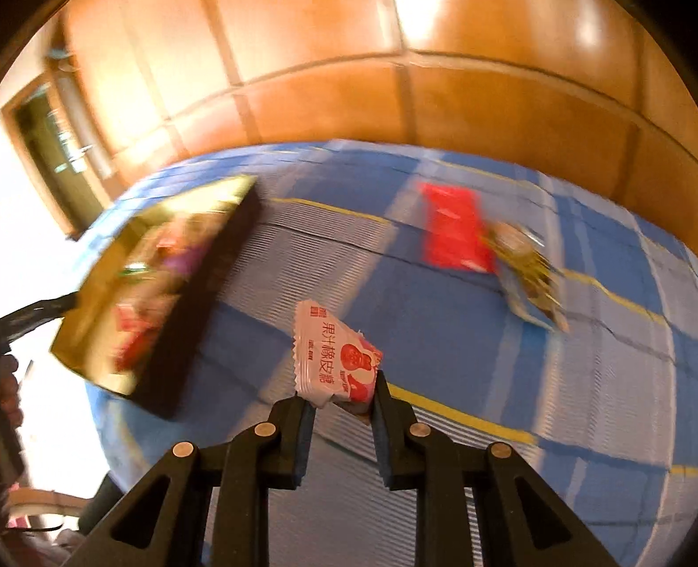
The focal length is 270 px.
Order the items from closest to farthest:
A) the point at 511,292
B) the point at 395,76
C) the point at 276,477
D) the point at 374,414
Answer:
the point at 276,477 → the point at 374,414 → the point at 511,292 → the point at 395,76

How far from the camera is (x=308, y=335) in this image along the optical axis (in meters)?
0.102

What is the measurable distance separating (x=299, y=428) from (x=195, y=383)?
15.1cm

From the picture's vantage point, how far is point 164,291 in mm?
243

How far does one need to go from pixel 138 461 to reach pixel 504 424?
0.275 m

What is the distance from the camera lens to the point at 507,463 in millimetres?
53

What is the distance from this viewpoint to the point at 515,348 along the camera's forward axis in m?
0.164

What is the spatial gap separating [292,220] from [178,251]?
0.135 meters

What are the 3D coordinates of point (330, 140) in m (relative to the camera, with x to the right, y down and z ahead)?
(-0.036, -0.291, 0.495)

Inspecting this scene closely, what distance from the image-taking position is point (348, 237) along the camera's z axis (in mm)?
264

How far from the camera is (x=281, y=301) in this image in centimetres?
22.1

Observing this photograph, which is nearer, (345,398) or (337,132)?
(345,398)

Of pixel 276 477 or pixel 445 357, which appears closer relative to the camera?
pixel 276 477

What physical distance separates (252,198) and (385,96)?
0.301 metres

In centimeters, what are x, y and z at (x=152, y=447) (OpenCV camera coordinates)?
(-15.5, 12.5, 14.1)

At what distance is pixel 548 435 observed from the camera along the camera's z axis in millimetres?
117

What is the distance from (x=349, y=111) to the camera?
0.434 metres

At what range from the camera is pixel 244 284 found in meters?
0.242

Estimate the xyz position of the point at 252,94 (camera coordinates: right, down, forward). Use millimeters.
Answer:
(-211, -431, 473)

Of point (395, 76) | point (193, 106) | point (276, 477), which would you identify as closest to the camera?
point (276, 477)

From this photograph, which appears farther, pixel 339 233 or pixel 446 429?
pixel 339 233

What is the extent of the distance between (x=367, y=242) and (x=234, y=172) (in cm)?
35.9

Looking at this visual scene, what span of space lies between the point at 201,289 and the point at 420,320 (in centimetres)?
17.6
